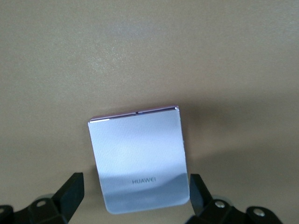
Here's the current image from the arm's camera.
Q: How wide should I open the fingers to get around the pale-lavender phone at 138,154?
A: 7.1 centimetres
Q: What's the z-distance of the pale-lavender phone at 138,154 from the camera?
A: 14.2 centimetres
